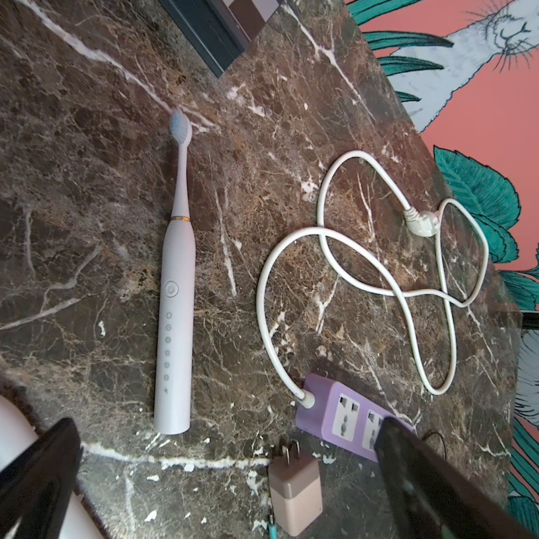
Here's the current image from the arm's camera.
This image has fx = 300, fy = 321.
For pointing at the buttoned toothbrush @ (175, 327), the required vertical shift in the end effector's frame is down.
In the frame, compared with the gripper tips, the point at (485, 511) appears lower.
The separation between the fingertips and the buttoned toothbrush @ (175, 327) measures 11.4 cm.
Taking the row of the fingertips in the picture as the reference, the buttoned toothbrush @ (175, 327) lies above it.
